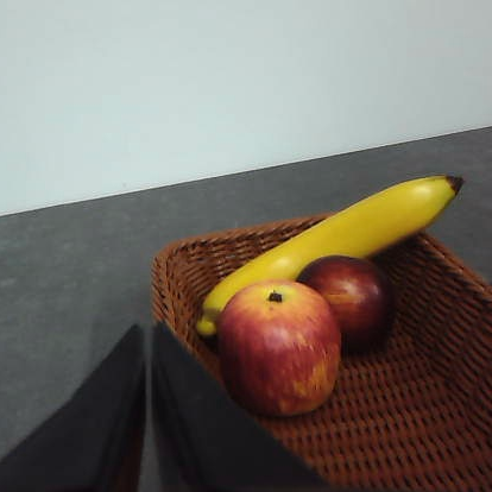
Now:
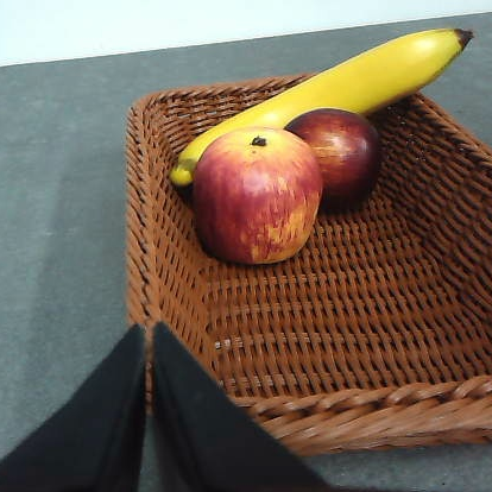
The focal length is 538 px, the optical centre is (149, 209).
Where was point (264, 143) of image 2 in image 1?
[280, 298]
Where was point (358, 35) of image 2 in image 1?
[364, 158]
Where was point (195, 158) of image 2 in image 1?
[218, 309]
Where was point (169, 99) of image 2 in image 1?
[189, 246]
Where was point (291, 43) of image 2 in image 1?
[300, 171]
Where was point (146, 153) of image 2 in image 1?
[171, 306]
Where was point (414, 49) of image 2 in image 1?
[411, 195]
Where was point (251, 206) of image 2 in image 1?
[274, 362]
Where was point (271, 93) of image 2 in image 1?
[284, 236]
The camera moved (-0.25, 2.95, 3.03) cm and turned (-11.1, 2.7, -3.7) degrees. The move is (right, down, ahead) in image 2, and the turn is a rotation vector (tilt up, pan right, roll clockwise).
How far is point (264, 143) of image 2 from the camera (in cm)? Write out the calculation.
Same point in image 1: (280, 298)
Lens distortion: small
With the camera's turn undone = (280, 298) rotated by (11.1, -2.7, 3.7) degrees = (249, 200)
Shift in y = 200 - 143 = 57 px
Pixels from centre = 200 - 209 = -9 px
Depth = (focal length · move down - pixels from centre · move ahead) / shift = (538 · 2.95 - (-9) · 3.03) / 57 = (1587.1 - (-27.27)) / 57 = 1614.37 / 57 = 28.3 cm
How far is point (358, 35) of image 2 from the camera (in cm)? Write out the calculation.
Same point in image 1: (364, 158)
Lens distortion: small
With the camera's turn undone = (364, 158) rotated by (11.1, -2.7, 3.7) degrees = (348, 65)
Shift in y = 65 - 35 = 30 px
Pixels from centre = 65 - 209 = -144 px
Depth = (focal length · move down - pixels from centre · move ahead) / shift = (538 · 2.95 - (-144) · 3.03) / 30 = (1587.1 - (-436.32)) / 30 = 2023.42 / 30 = 67.4 cm
